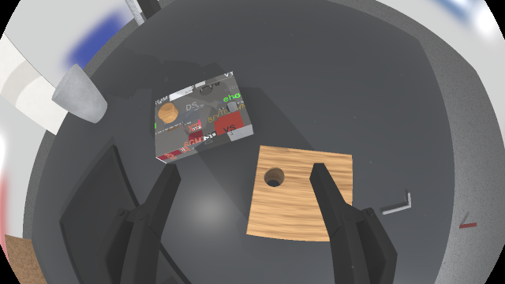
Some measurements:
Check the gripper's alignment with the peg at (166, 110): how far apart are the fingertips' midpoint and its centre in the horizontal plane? Roughly 6 inches
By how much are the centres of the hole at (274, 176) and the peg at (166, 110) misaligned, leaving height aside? Roughly 6 inches
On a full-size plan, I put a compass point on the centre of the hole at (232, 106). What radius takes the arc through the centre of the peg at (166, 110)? Roughly 3 inches
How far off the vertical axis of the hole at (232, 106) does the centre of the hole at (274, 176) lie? Roughly 4 inches
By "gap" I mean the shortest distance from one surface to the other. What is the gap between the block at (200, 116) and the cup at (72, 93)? Roughly 7 inches
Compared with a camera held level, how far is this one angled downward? Roughly 66 deg
